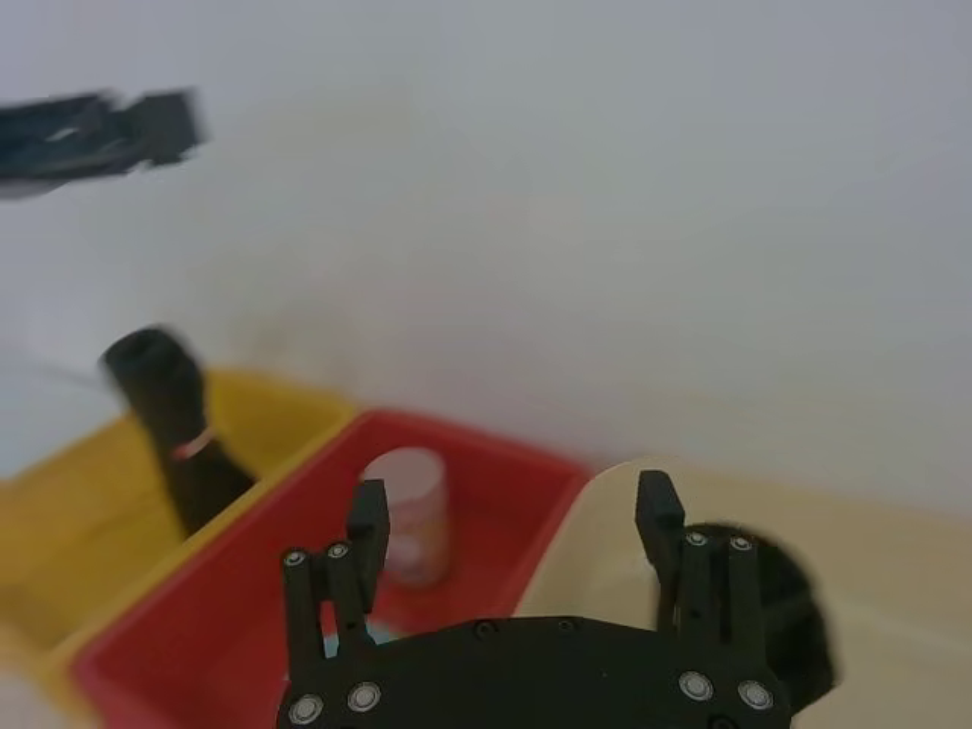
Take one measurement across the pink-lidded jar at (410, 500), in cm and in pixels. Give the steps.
Real size: about 8.9 cm
Edge pixels: (398, 448), (431, 584)
Size in the image = sqrt((431 - 398)^2 + (584 - 448)^2) = 140 px
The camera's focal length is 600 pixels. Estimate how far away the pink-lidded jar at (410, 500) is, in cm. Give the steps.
Distance = focal length * real size / size in the image = 600 * 8.9 / 140 = 38.1 cm
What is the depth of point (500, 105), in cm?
32.0
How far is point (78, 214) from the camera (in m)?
0.533
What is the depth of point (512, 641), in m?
0.111
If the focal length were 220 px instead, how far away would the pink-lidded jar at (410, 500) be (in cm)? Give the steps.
Distance = focal length * real size / size in the image = 220 * 8.9 / 140 = 14.0 cm
